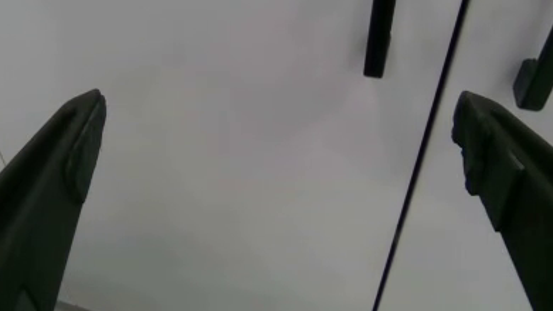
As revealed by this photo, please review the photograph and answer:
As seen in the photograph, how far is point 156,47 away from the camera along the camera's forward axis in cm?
29.6

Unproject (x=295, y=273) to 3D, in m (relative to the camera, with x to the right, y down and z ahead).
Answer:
(0.016, 0.107, 0.438)

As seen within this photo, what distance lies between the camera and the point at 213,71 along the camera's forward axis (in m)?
0.296

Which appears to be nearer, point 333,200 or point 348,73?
point 348,73

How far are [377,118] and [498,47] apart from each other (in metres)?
0.078

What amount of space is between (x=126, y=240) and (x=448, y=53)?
37.6 cm

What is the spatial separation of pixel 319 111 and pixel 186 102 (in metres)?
0.095

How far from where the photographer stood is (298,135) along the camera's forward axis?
31.6 cm

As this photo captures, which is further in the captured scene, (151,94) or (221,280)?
(221,280)

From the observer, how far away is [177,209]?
420 mm

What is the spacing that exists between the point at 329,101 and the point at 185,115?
10.9 centimetres

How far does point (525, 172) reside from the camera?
9.6cm

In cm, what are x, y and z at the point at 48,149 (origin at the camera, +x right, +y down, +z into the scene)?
(-4.8, -0.1, 9.5)

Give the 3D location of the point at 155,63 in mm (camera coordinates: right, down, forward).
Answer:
(-82, -62, 305)

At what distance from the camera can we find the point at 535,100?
245 mm

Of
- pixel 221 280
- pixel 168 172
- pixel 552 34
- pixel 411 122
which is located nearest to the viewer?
pixel 552 34

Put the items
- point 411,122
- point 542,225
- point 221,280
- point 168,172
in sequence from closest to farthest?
1. point 542,225
2. point 411,122
3. point 168,172
4. point 221,280

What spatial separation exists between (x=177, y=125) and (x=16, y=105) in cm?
15.9

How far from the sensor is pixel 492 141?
0.108 m

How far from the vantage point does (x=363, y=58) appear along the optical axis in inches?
10.31

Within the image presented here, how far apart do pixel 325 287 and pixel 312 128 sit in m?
0.191

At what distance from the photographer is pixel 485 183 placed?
113 millimetres

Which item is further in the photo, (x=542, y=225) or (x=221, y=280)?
(x=221, y=280)
